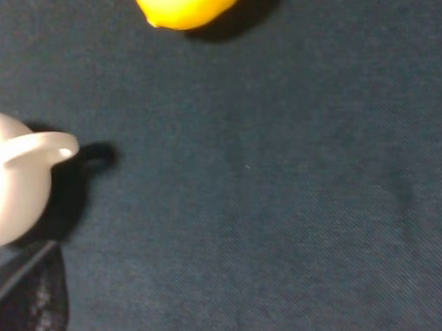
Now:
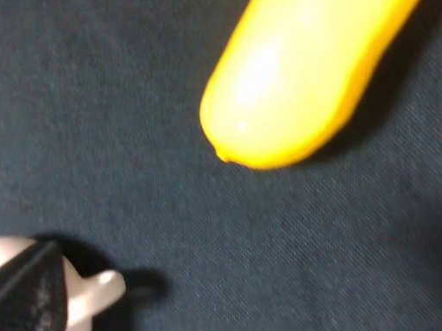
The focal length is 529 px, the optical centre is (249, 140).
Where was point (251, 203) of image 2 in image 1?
[182, 78]
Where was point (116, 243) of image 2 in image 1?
[75, 125]
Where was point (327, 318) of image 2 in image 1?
[242, 164]
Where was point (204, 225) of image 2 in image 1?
[146, 100]
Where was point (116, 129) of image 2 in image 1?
[79, 31]
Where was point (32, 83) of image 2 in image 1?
[17, 4]
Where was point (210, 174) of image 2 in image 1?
[150, 58]
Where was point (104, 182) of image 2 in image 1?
[68, 76]
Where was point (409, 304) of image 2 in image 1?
[305, 143]
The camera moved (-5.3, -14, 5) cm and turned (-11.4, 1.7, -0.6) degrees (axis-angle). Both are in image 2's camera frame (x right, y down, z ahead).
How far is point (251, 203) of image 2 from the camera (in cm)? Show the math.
Same point in image 1: (182, 78)
Lens distortion: small
Corrected for the turn = (182, 78) rotated by (11.4, -1.7, 0.6) degrees = (164, -34)
Shift in y = -34 − 203 = -237 px
Pixels from centre = -34 − 140 = -174 px
Depth = (focal length × move down − pixels from centre × move ahead) / shift = (529 × (-14) − (-174) × 5) / (-237) = (-7406 − (-870)) / (-237) = -6536 / (-237) = 27.6 cm
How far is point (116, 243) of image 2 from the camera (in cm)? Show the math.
Same point in image 1: (75, 125)
Lens distortion: small
Corrected for the turn = (75, 125) rotated by (11.4, -1.7, 0.6) degrees = (53, 15)
Shift in y = 15 − 243 = -228 px
Pixels from centre = 15 − 140 = -125 px
Depth = (focal length × move down − pixels from centre × move ahead) / shift = (529 × (-14) − (-125) × 5) / (-228) = (-7406 − (-625)) / (-228) = -6781 / (-228) = 29.7 cm
